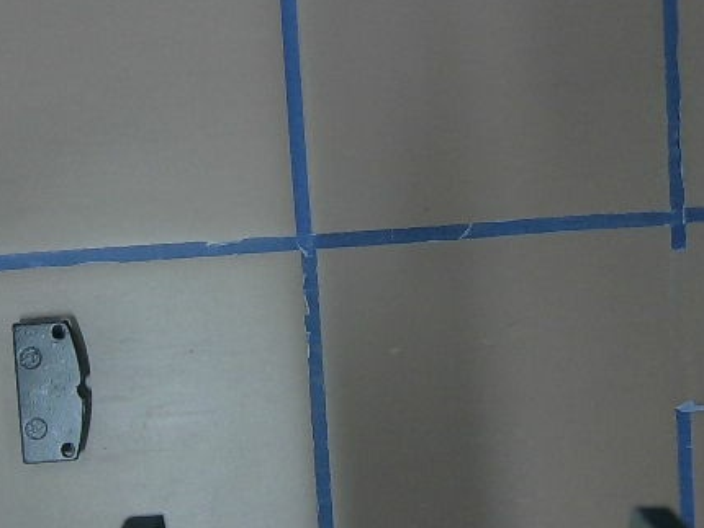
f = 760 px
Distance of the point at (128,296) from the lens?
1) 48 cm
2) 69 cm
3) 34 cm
1) 48 cm
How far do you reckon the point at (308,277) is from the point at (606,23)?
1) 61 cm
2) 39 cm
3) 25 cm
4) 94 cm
3) 25 cm
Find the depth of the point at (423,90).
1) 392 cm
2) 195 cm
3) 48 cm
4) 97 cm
3) 48 cm
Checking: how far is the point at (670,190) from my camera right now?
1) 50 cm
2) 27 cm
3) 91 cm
1) 50 cm
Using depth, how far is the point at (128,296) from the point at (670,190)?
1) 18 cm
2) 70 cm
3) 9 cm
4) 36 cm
4) 36 cm
